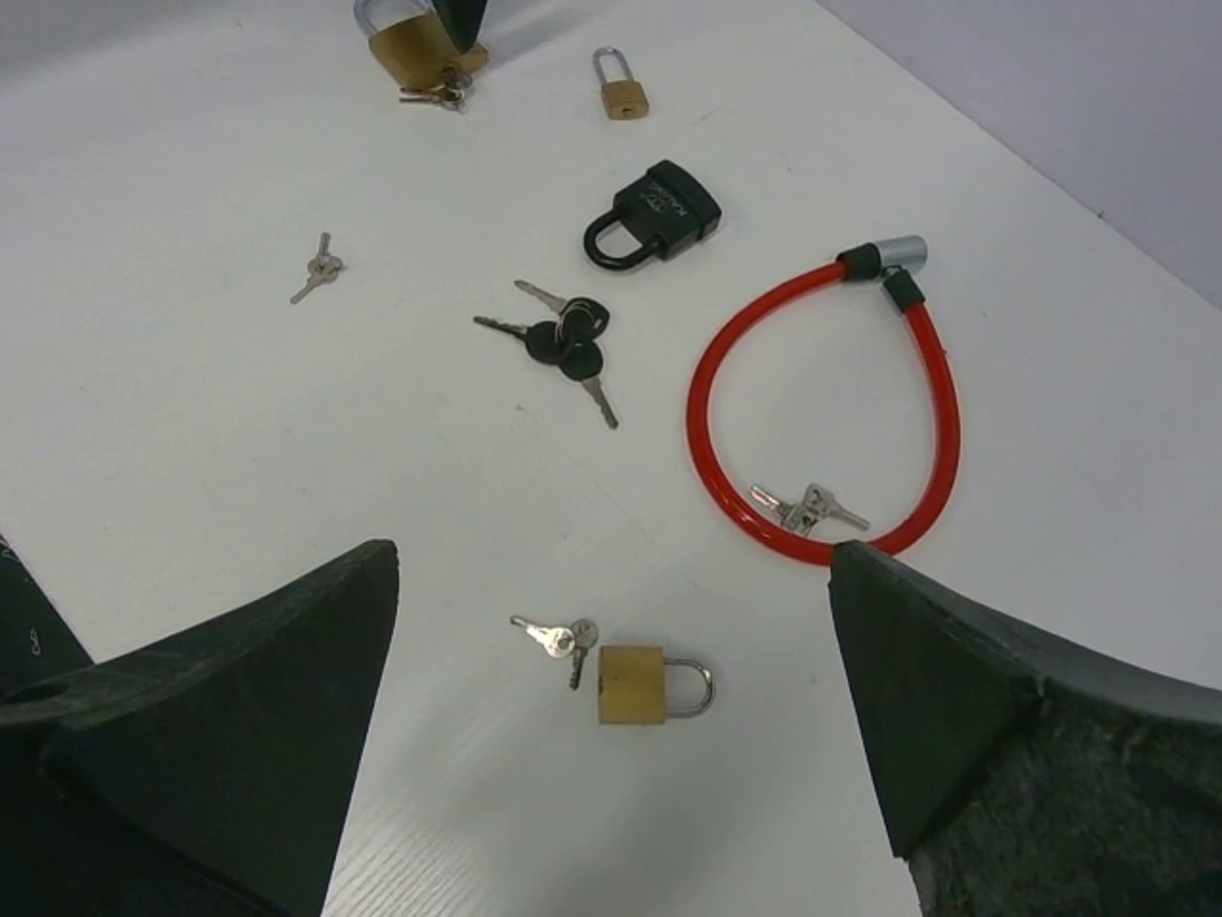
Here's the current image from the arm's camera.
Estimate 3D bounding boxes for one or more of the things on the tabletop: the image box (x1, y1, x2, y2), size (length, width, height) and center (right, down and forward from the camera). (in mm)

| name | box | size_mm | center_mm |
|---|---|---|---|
| black padlock | [584, 160, 722, 271] | [80, 56, 28] | [24, -147, 481] |

